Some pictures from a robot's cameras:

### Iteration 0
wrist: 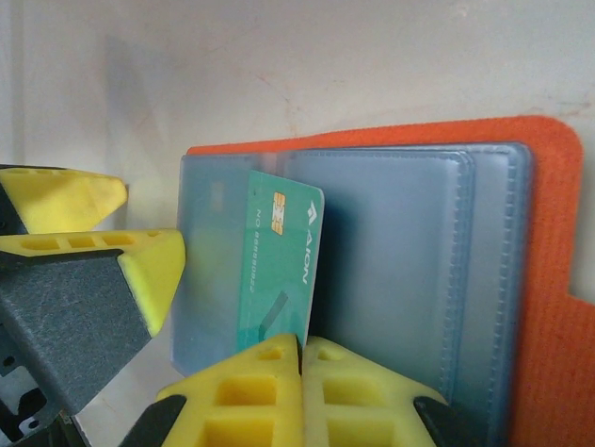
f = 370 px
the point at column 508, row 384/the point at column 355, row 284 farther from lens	The point at column 355, row 284
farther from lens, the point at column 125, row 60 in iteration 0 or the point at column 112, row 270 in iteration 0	The point at column 125, row 60 in iteration 0
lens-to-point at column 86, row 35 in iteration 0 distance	11.5 in

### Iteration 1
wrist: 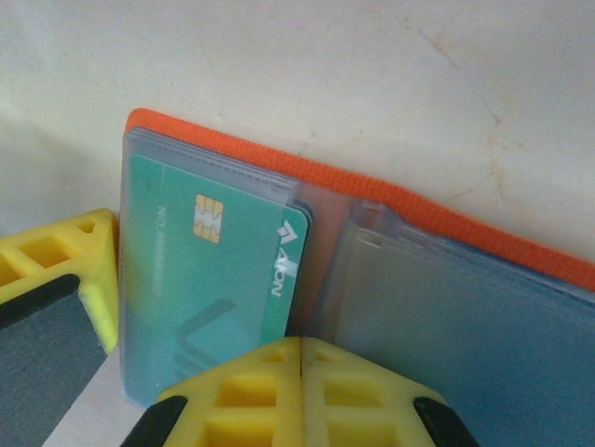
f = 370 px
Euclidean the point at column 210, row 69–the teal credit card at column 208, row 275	2.0 in
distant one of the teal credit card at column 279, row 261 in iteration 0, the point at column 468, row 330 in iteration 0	The teal credit card at column 279, row 261 in iteration 0
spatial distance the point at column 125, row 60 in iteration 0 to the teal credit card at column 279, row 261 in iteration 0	7.8 in
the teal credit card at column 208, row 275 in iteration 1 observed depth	3.9 in
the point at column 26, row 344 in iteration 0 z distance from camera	4.2 in
